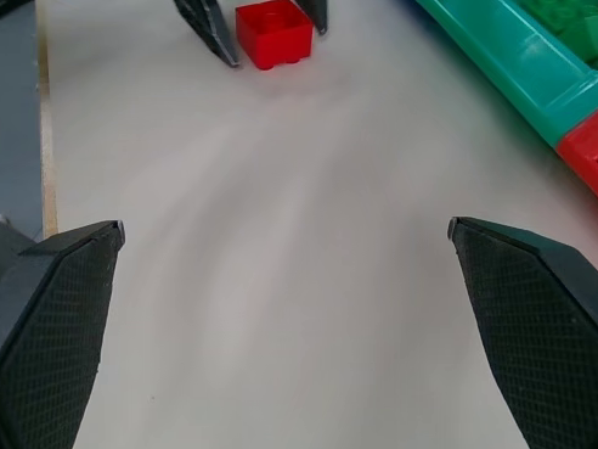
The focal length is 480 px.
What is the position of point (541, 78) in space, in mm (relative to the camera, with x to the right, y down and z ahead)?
(101, -61, 206)

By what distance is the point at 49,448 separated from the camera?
0.215 feet

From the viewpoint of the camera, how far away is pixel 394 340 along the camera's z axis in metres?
0.17

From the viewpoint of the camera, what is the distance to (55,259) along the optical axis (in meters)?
0.07

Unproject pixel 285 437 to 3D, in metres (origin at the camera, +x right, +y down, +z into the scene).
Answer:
(-0.004, 0.065, 0.148)

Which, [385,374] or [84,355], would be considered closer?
[84,355]

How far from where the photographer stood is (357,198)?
0.681 ft

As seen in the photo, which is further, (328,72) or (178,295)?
(328,72)

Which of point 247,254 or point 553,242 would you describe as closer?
point 553,242

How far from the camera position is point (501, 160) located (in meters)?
0.22

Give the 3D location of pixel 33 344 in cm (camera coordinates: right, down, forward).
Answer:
(-3.5, 1.6, 6.2)

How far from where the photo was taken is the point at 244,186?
211 millimetres

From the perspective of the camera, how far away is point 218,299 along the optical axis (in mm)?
177

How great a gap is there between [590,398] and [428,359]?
10.0cm

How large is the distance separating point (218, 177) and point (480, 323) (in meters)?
0.14

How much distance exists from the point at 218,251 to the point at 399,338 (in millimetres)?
75

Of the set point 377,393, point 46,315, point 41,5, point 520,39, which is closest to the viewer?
point 46,315

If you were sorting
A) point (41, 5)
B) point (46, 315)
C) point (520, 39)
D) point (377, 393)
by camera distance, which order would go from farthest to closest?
point (41, 5) → point (520, 39) → point (377, 393) → point (46, 315)

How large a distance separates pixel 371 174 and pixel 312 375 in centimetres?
9.5

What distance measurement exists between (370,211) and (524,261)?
12.4 cm

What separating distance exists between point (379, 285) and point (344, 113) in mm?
99

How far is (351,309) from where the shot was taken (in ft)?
0.58

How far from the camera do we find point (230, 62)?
0.25 metres
